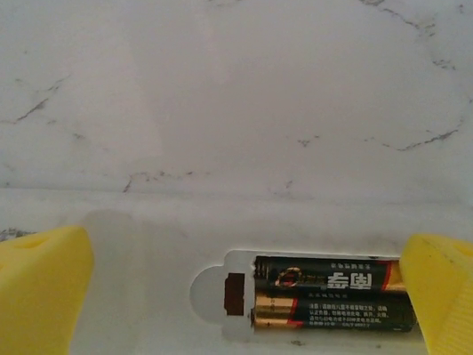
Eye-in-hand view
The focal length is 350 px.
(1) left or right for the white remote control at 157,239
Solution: Left.
